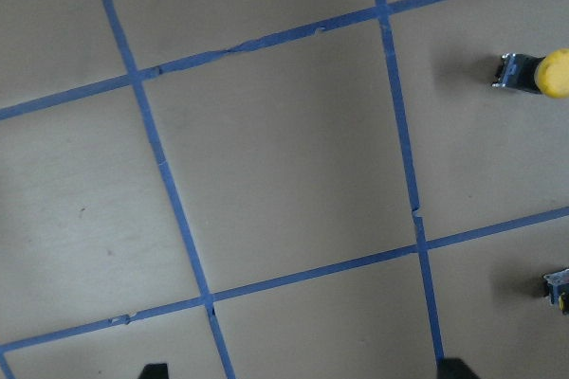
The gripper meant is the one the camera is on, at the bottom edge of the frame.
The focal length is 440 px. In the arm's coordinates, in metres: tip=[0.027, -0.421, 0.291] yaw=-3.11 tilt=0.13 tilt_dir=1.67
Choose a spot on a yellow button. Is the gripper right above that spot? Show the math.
Yellow button: at (553, 69)
Going straight down, the gripper lands at: (277, 203)
Gap right in the image ≈ 0.218 m
Gap up in the image ≈ 0.121 m
Image right, in the arm's axes = (cos(yaw), sin(yaw)) = (cos(-3.11), sin(-3.11)) = (-1.000, -0.032)
Image up, in the arm's axes = (-sin(yaw), cos(yaw)) = (0.032, -1.000)
Move = gap right × image right + gap up × image up = 0.218 × (-1.000, -0.032) + 0.121 × (0.032, -1.000) = (-0.214, -0.128) m
Goal = tip + move = (0.027, -0.421) + (-0.214, -0.128) = (-0.187, -0.549) m
Length of the move = √((-0.214)² + (-0.128)²) = 0.249 m
Lined up (within 0.02 m)? 0.249 ≥ 0.02, so no
